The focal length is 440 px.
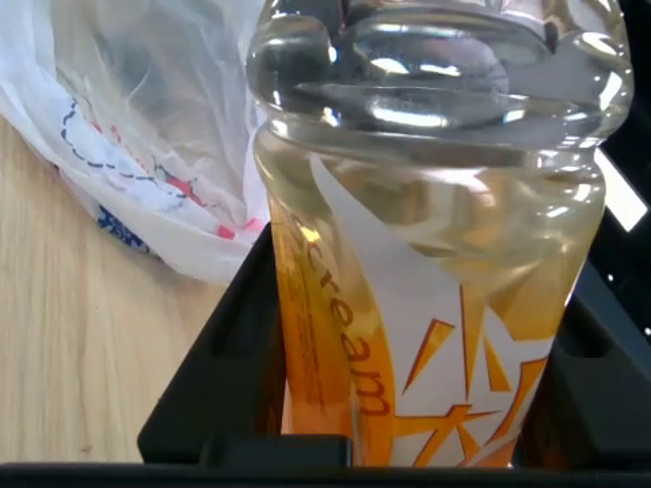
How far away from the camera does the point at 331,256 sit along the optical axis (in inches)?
2.94

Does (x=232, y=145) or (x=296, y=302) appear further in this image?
(x=232, y=145)

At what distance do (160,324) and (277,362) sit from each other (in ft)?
0.829

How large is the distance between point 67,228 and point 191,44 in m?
0.265

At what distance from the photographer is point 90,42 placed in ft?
1.311

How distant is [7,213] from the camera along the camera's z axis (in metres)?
0.234

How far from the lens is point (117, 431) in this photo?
0.231 m

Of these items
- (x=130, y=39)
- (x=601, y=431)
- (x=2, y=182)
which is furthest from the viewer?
(x=130, y=39)

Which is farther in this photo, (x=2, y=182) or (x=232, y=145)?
(x=232, y=145)

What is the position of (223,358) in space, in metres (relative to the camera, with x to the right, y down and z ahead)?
(-0.018, 0.020, 0.080)

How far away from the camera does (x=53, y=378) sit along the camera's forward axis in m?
0.212

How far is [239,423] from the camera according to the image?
0.068 metres

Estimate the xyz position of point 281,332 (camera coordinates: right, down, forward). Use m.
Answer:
(-0.009, 0.018, 0.090)

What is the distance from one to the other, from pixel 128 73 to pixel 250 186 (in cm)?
15.1

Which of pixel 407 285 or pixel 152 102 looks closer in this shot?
pixel 407 285

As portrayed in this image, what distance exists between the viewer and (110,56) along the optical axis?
0.418 m

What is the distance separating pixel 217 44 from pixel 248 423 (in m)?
0.452

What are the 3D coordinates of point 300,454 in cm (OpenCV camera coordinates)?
(-0.3, 2.9, 6.1)

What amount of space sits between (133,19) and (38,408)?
1.205 feet

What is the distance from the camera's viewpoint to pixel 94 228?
0.294 metres

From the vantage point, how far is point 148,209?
0.946ft

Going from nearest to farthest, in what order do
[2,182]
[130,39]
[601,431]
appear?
[601,431] < [2,182] < [130,39]
